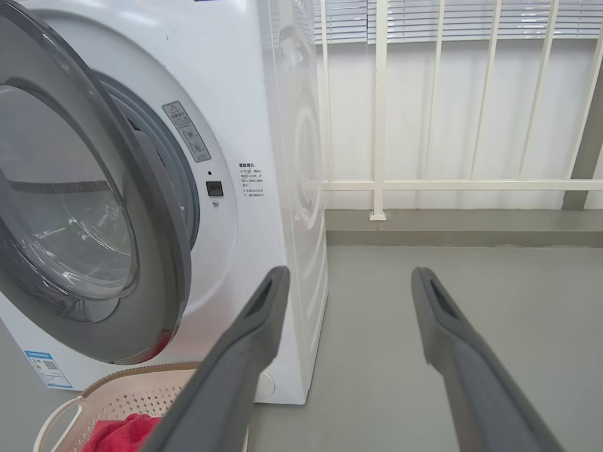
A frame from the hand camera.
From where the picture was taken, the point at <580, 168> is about 48.1 inches away.
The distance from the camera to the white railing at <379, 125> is 49.2 inches.
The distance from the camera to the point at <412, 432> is 21.1 inches.
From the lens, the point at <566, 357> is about 25.2 inches away.
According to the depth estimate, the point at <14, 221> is 21.7 inches from the camera.
